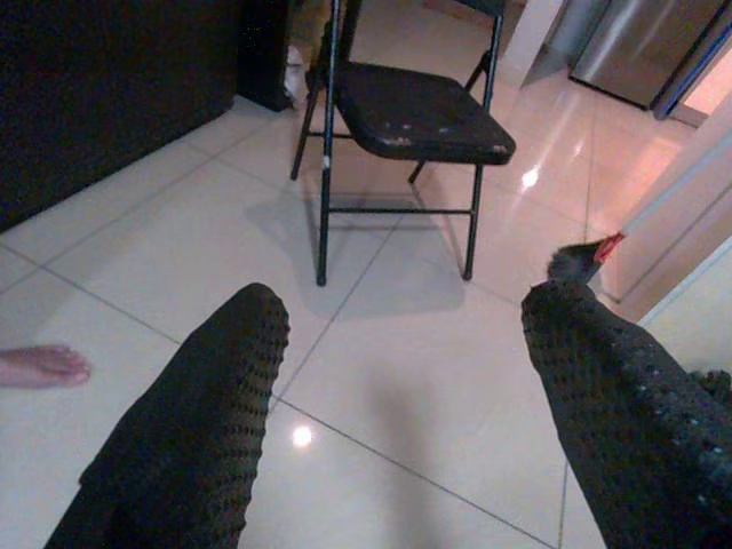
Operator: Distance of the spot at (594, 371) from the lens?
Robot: 0.073 meters
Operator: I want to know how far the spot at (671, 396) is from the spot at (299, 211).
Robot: 1.144 meters
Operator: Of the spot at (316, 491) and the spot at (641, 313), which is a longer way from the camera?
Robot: The spot at (641, 313)
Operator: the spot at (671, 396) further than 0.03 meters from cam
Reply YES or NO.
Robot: YES
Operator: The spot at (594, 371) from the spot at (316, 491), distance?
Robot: 0.770 meters
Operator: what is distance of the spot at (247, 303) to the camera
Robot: 0.097 meters
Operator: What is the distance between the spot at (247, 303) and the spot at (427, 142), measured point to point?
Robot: 0.808 meters
